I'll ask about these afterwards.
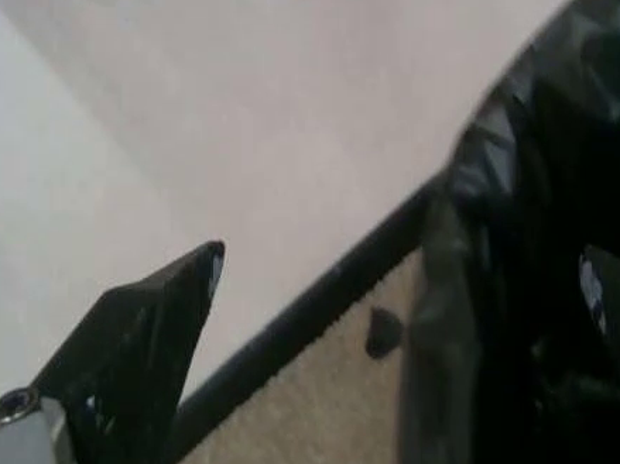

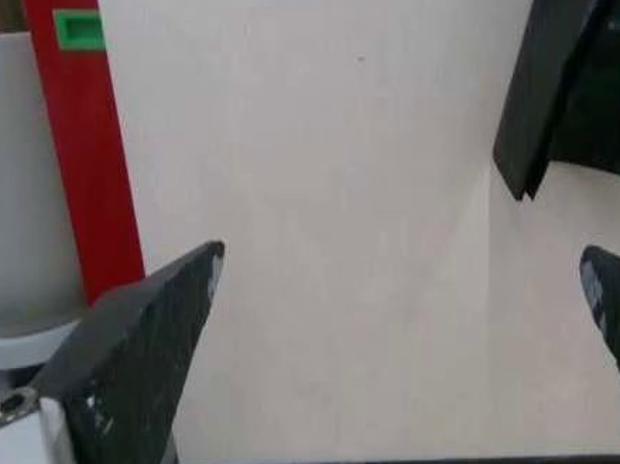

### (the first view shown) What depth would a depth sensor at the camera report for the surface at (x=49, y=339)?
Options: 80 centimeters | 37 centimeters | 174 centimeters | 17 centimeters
37 centimeters

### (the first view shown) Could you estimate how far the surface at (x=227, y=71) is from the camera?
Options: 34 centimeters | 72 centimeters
34 centimeters

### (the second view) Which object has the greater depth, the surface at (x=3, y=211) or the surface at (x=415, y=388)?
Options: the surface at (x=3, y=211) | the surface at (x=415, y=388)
the surface at (x=3, y=211)

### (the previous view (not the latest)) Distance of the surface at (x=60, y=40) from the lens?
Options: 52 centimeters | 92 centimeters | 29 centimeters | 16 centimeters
29 centimeters

